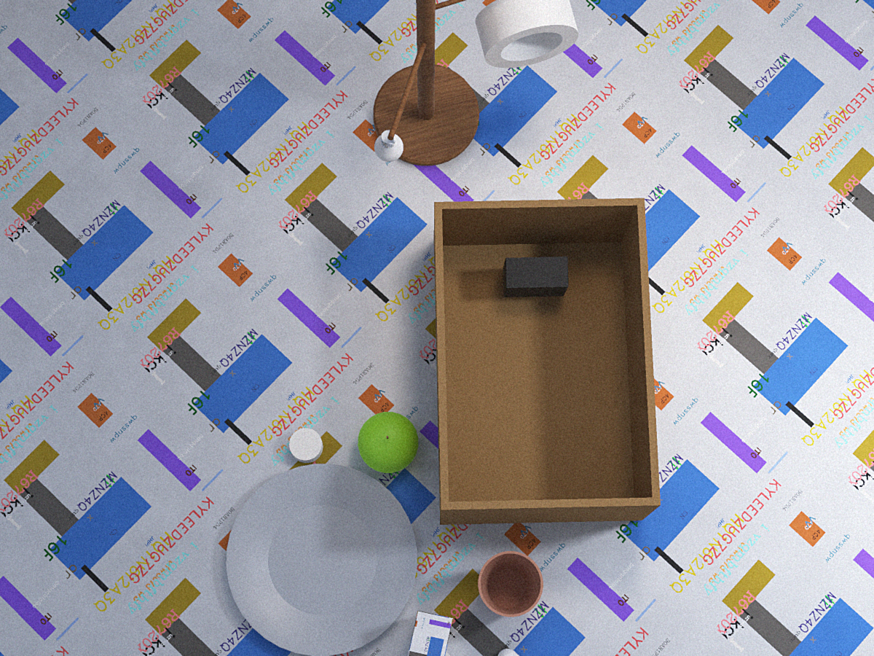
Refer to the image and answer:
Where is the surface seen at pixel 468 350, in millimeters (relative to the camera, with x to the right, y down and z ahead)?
(42, 30, 2127)

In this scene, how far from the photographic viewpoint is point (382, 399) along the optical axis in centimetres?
211.5

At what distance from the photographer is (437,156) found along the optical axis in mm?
2175

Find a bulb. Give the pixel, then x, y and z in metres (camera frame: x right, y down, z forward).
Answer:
(388, 147), at (-0.057, -0.210, 1.889)

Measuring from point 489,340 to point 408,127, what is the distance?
1.020ft

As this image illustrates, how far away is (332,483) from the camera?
6.815 ft

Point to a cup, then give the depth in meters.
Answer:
[510,584], 2.059 meters

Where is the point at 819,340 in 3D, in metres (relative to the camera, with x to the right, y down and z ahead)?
(0.505, 0.016, 2.136)

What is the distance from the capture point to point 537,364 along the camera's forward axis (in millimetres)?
2124

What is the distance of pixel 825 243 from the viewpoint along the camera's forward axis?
2.17 m

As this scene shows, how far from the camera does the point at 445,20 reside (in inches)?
87.94

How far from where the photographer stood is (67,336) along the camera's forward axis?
2132 mm

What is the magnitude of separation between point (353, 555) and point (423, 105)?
1.946 feet

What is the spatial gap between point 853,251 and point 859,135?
0.16 m

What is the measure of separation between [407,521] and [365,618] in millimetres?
132

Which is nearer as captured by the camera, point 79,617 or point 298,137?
point 79,617

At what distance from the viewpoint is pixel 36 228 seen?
2.16 metres
